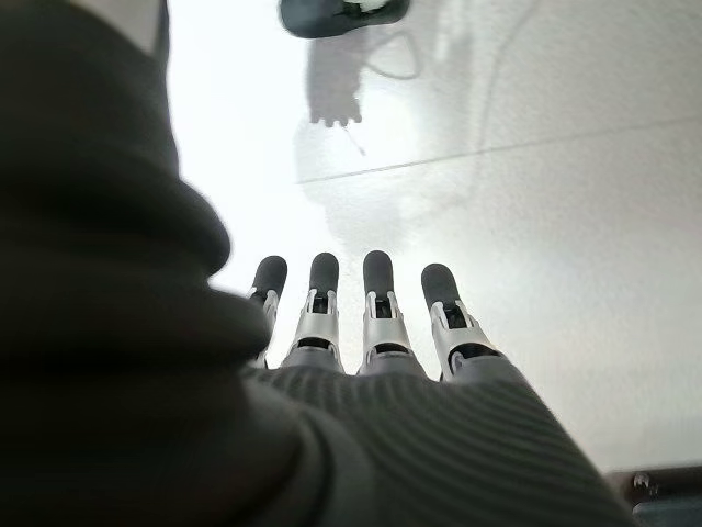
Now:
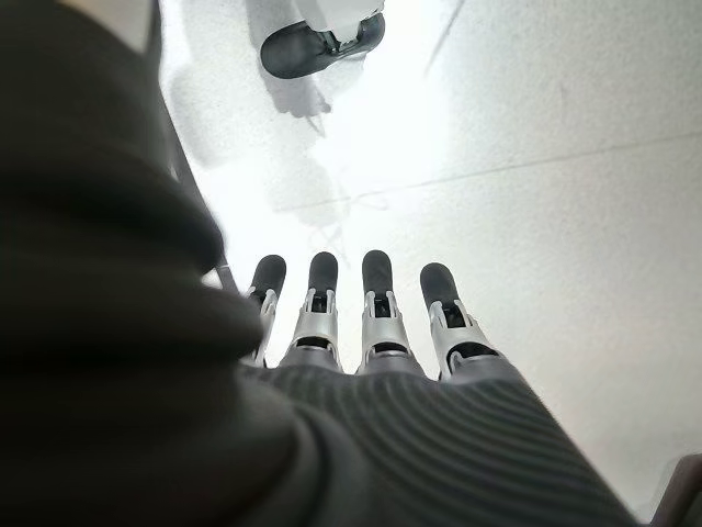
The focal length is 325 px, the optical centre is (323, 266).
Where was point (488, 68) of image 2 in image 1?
[374, 67]
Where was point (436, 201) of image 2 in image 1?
[339, 199]
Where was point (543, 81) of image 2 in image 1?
[428, 81]
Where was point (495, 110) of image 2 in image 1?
[384, 109]
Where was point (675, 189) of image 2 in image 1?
[572, 189]
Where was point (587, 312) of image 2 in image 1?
[496, 314]
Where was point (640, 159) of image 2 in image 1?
[531, 159]
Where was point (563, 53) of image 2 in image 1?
[444, 52]
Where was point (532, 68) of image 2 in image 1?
[416, 68]
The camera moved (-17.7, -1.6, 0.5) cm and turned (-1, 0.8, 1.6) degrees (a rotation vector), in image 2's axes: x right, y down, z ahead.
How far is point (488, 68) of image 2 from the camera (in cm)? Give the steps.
In image 1: (374, 67)
Lens distortion: small
Without the rotation = (374, 67) rotated by (1, -0.8, -1.6) degrees = (364, 58)
Disparity in x = 364 - 488 = -124 px
Pixels from centre = 364 - 323 = 41 px
Depth = (focal length * move right - pixels from centre * move ahead) / disparity = (325 * (-17.7) - 41 * 0.5) / (-124) = (-5752.5 - 20.5) / (-124) = -5773 / (-124) = 46.6 cm
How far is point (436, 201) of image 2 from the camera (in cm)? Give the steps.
In image 1: (339, 199)
Lens distortion: small
Without the rotation = (339, 199) rotated by (1, -0.8, -1.6) degrees = (333, 193)
Disparity in x = 333 - 436 = -103 px
Pixels from centre = 333 - 323 = 10 px
Depth = (focal length * move right - pixels from centre * move ahead) / disparity = (325 * (-17.7) - 10 * 0.5) / (-103) = (-5752.5 - 5) / (-103) = -5757.5 / (-103) = 55.9 cm
